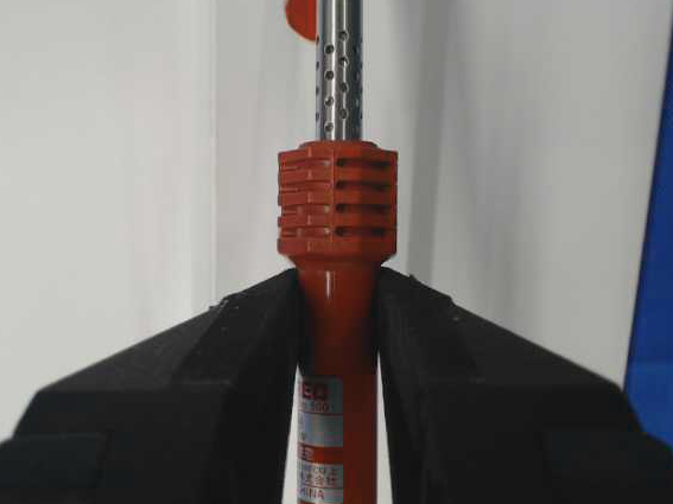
Q1. how far is it pixel <513, 43> to the iron located at <336, 266>
Use millimetres.
A1. 109 millimetres

Q2. is the camera less than 160 millimetres away from pixel <152, 191>
Yes or no?
A2. no

Q3. Depth ordering question: pixel <20, 192> in front of the iron located at <336, 266> relative to the camera? Yes or no?
A3. no

Q4. is pixel <107, 150> more distant from the lens than pixel <666, 276>
Yes or no?
A4. no

Q5. Find the distance between pixel <321, 246> and the camera. Use millimetres.
A5. 146 millimetres

Q6. What depth would a depth sensor at the camera report for pixel <513, 43>, in millimetres?
A6. 222 millimetres

Q7. i need the depth for pixel <188, 117>
Use millimetres.
A7. 211 millimetres

